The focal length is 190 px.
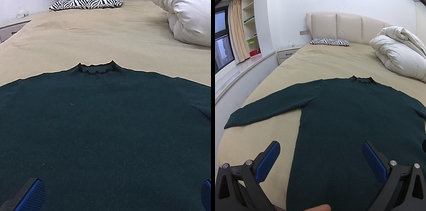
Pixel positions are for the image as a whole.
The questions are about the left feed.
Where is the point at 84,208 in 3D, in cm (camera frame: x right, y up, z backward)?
(-2.7, -11.9, -19.8)

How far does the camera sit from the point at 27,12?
1835 millimetres

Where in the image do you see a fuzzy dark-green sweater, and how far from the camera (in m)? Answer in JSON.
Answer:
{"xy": [104, 129], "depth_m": 0.303}

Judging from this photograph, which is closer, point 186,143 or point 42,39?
point 186,143

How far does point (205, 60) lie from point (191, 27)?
136 millimetres

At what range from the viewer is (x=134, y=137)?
283 millimetres

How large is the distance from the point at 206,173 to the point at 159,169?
6.7cm

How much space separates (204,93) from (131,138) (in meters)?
0.202

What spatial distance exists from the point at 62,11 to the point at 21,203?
1.498 m

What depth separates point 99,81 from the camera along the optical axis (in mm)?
425

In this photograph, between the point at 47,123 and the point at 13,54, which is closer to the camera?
the point at 47,123

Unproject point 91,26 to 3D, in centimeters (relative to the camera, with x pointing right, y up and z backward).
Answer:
(-7.1, 36.9, -83.5)

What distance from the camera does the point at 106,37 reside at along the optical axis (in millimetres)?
688

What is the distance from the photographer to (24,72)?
1.649ft

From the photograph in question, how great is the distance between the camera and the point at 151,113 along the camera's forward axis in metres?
0.326

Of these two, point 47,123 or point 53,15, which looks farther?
point 53,15

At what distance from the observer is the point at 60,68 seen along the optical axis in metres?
0.498

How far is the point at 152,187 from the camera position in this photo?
212 mm
